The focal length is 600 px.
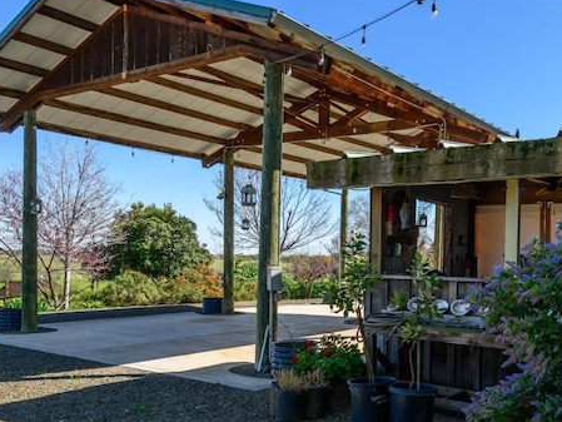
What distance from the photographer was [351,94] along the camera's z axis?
9.60 meters

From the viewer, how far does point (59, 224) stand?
1816 cm

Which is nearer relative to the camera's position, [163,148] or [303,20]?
[303,20]

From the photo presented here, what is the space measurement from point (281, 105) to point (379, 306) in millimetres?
2964

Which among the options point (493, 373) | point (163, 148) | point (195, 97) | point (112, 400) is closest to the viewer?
point (493, 373)

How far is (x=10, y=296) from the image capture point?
50.8 feet

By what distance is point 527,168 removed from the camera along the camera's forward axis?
4735 millimetres

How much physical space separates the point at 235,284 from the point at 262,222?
39.5ft

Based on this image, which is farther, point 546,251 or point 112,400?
point 112,400

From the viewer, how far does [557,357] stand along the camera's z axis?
2527mm

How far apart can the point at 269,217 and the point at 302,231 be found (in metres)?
16.6

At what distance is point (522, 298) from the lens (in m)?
2.55

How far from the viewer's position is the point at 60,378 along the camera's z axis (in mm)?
7321

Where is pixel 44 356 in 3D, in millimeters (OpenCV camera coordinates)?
(-3356, 2068, 8843)

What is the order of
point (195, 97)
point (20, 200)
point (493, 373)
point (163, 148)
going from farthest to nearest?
point (20, 200), point (163, 148), point (195, 97), point (493, 373)

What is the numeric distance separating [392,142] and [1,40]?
766 cm

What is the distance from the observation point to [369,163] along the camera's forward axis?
5639 mm

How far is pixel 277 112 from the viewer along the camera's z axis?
7500 millimetres

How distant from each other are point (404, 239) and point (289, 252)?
17.9m

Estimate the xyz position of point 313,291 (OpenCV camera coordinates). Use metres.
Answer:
(1.10, 2.68, 20.09)

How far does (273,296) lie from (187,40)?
3.59 m

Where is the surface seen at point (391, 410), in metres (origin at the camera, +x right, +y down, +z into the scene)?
(0.86, 1.55, 4.64)

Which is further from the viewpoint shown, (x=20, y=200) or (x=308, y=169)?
(x=20, y=200)
